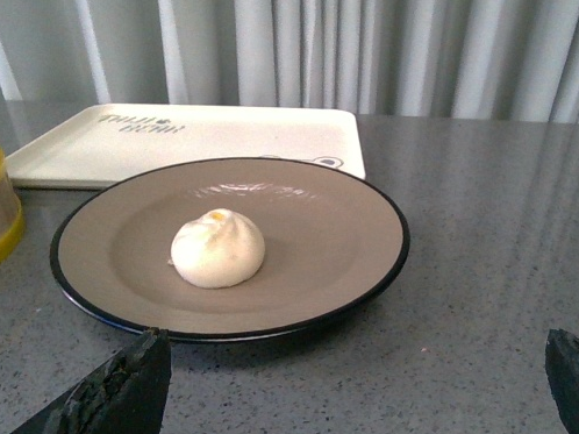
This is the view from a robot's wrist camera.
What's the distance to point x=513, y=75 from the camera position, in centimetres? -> 70.3
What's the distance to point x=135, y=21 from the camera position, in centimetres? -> 71.5
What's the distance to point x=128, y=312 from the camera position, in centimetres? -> 23.3
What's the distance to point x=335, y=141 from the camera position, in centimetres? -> 60.4
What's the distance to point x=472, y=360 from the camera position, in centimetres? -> 26.1
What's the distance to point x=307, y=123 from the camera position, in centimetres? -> 67.1
